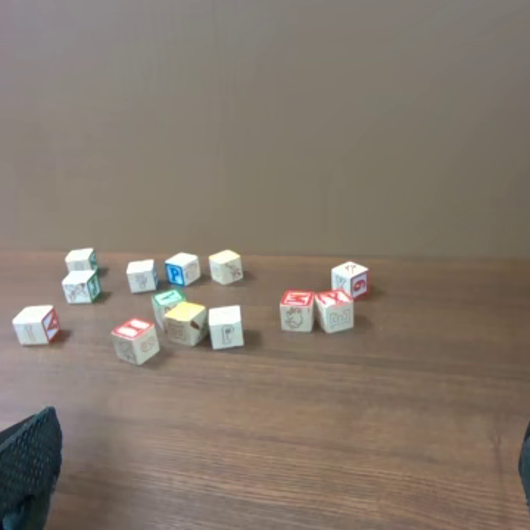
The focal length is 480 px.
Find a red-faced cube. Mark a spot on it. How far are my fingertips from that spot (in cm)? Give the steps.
Where the fingertips would meet: at (290, 439), depth ≈ 9.5 cm
Red-faced cube: at (134, 333), depth ≈ 44.1 cm
Forward = object depth − fingertip depth = 44.1 − 9.5 = 34.6 cm
Right of the fingertips ≈ -14.4 cm
Down from the fingertips ≈ 2.9 cm
Distance = √(forward² + right² + down²) = √(34.6² + (-14.4)² + 2.9²) = 37.6 cm
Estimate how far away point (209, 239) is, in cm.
67.5
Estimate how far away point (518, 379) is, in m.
0.389
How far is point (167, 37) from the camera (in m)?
0.566
